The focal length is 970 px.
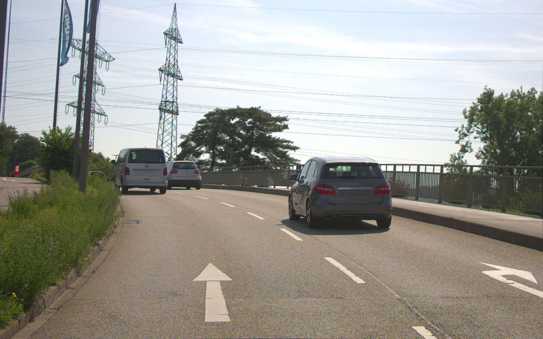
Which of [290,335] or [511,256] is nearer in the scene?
[290,335]

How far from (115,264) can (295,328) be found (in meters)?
5.55

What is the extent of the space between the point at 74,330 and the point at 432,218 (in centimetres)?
1500

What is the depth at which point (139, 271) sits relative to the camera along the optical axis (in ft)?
42.5

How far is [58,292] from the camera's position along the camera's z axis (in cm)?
1018

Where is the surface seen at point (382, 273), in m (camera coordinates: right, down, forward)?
(1.48, 1.41, 12.72)

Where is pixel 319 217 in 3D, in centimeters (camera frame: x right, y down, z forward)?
(104, 108, 2029)

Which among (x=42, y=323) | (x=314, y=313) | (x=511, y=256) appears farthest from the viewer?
(x=511, y=256)

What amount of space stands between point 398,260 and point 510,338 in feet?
20.4

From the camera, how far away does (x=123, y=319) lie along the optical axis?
910 centimetres

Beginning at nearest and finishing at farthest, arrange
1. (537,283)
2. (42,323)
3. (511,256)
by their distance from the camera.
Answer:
(42,323), (537,283), (511,256)

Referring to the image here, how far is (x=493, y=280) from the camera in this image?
473 inches

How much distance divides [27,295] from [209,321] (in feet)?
5.49

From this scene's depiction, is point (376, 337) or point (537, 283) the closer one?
point (376, 337)

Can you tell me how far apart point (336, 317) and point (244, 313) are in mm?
887

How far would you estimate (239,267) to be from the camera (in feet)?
44.1

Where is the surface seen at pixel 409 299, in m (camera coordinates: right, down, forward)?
(1.51, 1.43, 10.45)

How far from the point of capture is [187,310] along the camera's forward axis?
9.64 meters

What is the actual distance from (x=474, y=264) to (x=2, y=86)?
23.0 feet

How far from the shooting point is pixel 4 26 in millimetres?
10942

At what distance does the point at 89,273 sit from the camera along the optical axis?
12709mm

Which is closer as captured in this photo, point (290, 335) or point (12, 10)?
point (290, 335)

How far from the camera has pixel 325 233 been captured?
64.1 feet
